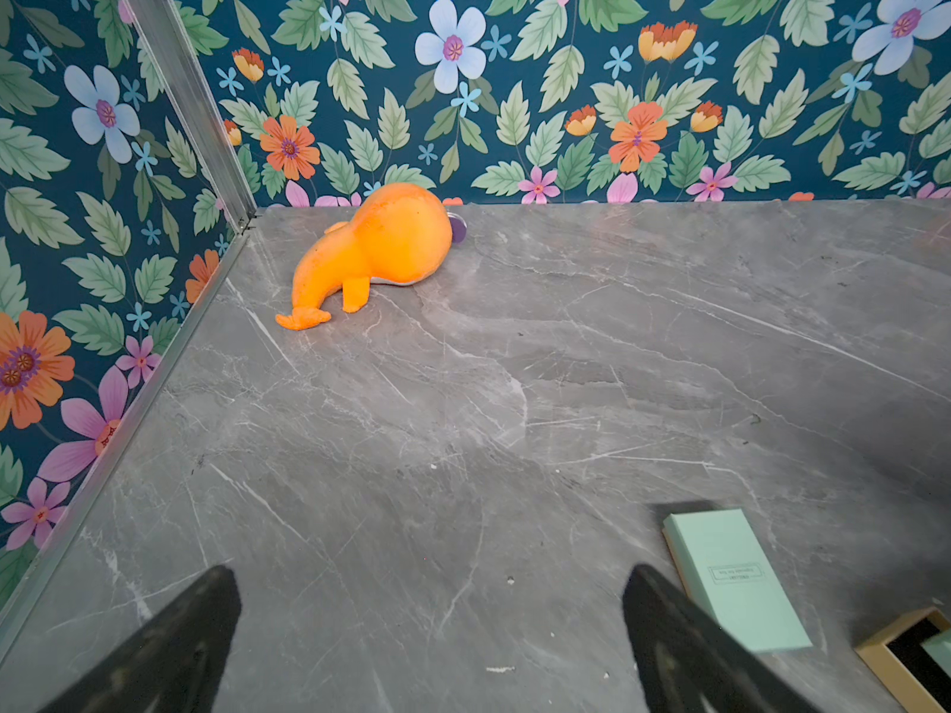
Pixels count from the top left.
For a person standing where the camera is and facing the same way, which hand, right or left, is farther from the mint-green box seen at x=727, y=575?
left
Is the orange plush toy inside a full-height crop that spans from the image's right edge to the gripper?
no
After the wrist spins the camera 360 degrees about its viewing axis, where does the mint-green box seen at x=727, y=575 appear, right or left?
right
